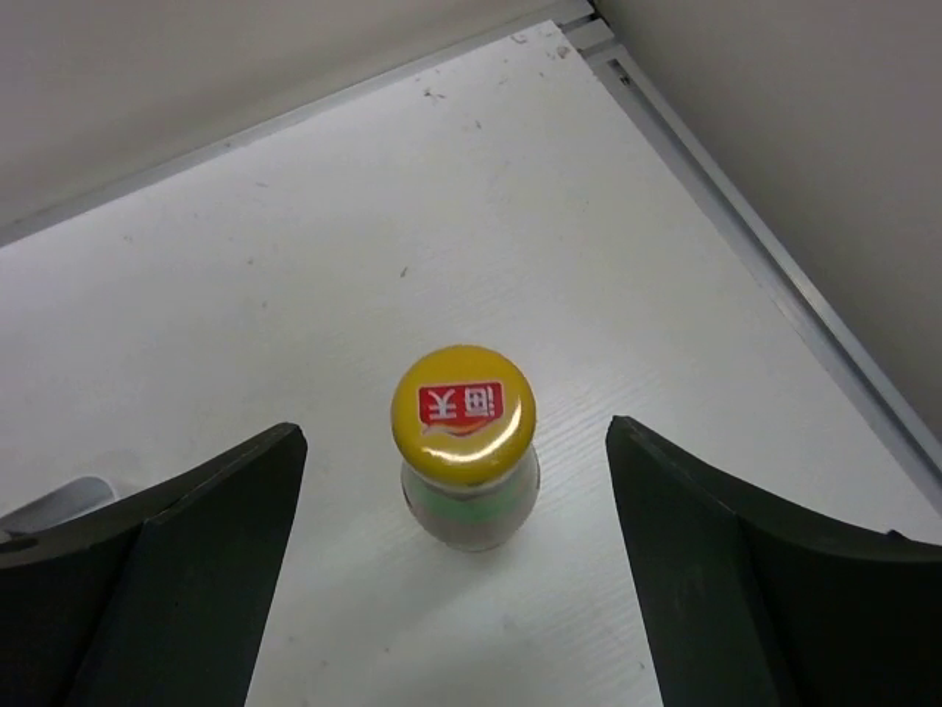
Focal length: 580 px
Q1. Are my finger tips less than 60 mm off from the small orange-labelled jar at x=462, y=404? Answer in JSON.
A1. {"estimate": true}

